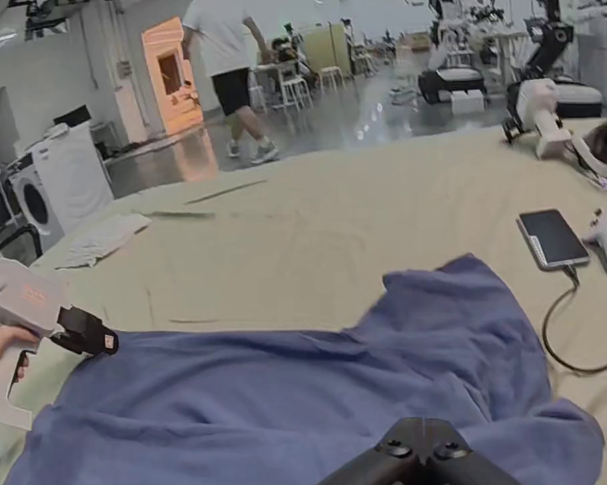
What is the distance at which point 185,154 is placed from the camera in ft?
16.43

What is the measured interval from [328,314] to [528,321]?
0.24 metres

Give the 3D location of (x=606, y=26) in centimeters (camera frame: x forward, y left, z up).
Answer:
(227.4, -253.1, 207.7)

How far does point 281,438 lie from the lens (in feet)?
1.02

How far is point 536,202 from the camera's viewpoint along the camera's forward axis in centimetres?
55.7

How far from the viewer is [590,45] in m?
2.72

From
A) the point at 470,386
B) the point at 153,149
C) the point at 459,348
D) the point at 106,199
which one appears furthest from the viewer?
the point at 153,149

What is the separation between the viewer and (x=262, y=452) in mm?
303

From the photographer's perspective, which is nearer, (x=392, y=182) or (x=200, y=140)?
(x=392, y=182)

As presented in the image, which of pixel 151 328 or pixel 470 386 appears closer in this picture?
pixel 470 386

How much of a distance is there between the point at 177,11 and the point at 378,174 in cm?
763.1

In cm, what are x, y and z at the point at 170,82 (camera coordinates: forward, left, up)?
(722.6, 288.4, 317.4)

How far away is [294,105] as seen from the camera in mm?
5810

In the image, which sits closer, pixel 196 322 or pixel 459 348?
pixel 459 348

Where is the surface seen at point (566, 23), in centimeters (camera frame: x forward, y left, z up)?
(180.9, -160.4, 152.5)

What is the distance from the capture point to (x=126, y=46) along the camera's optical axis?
679.5 cm

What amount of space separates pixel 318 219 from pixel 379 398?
0.44 meters

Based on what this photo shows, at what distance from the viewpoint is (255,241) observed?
0.71m

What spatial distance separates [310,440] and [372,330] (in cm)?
14.5

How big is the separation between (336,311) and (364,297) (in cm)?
4.1

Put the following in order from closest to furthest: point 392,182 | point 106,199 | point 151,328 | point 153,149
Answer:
point 151,328, point 392,182, point 106,199, point 153,149

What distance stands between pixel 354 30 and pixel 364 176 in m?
6.74

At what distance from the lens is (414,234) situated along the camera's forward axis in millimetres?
577
